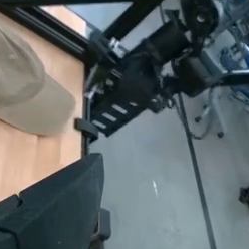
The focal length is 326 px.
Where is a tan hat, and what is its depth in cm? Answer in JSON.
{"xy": [1, 78], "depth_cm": 50.9}
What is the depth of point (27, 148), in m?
0.545
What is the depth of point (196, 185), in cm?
279.2
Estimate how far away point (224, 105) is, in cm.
442.4
